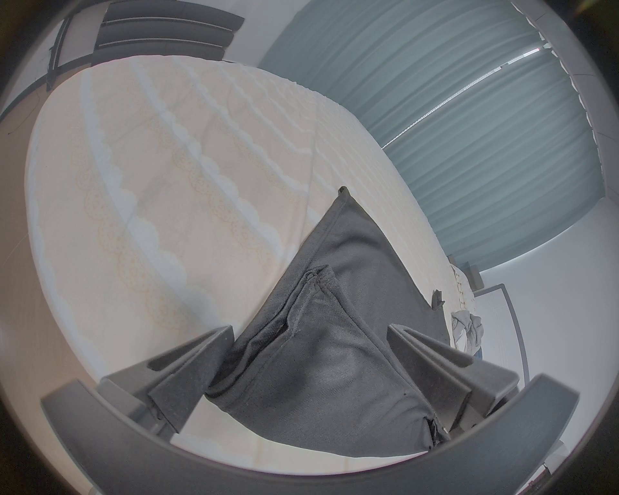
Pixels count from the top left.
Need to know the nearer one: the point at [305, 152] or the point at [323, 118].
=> The point at [305, 152]
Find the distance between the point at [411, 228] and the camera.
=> Roughly 536 millimetres
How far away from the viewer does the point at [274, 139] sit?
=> Roughly 215 millimetres
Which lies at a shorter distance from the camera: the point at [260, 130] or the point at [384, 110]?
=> The point at [260, 130]
